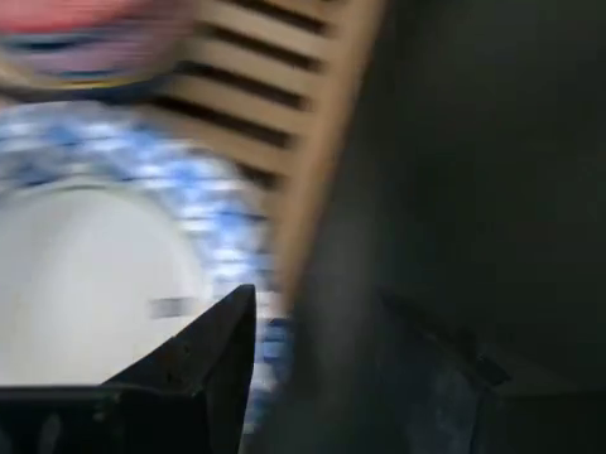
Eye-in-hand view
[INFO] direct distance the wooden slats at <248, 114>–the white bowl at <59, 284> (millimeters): 142
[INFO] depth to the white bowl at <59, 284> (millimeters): 213
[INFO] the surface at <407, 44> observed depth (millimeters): 272
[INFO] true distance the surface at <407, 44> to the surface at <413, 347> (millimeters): 243
